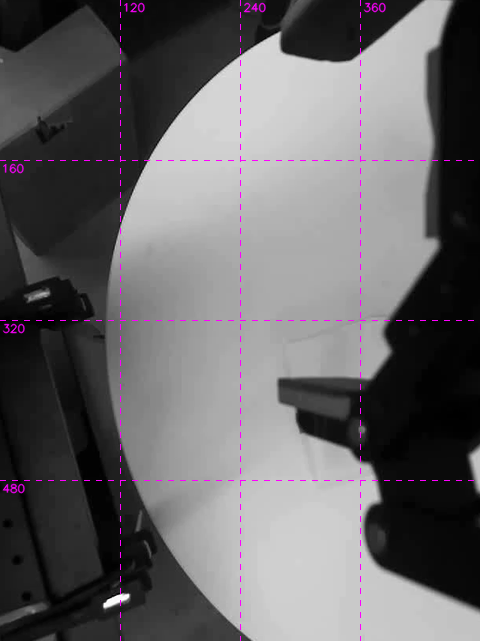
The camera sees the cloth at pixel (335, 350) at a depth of 0.713 meters.
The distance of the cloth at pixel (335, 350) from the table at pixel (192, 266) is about 0.206 meters.
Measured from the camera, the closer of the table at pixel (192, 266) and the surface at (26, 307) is the surface at (26, 307).
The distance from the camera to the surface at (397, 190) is 0.751 meters.
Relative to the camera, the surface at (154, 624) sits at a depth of 1.532 meters.
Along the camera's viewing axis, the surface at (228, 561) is 0.681 meters out.
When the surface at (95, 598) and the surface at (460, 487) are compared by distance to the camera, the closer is the surface at (460, 487).
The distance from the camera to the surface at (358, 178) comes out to 0.748 meters.
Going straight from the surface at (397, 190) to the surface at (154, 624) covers 1.322 meters.
